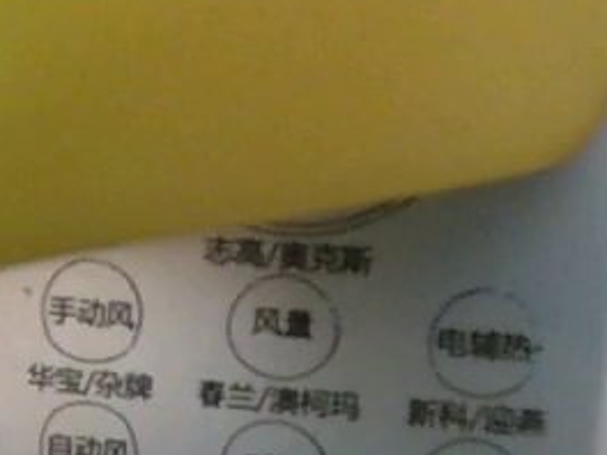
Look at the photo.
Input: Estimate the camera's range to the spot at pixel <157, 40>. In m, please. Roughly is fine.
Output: About 0.03 metres
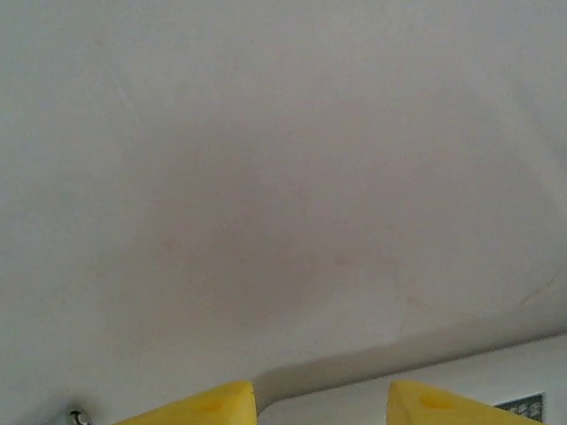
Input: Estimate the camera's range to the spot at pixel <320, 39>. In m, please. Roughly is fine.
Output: About 0.12 metres
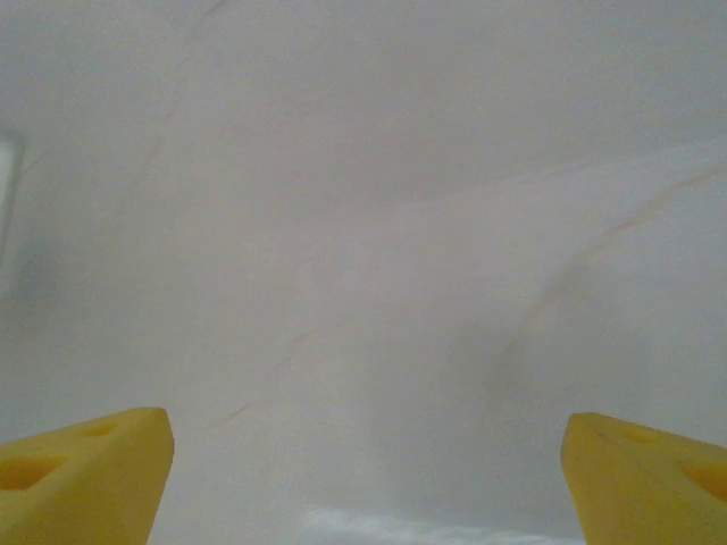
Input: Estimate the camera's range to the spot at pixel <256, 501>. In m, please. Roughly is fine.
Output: About 0.25 metres
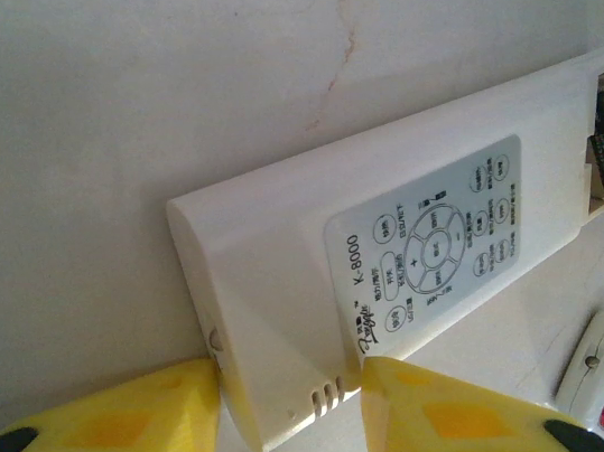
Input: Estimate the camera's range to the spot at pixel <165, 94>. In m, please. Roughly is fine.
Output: About 0.07 metres
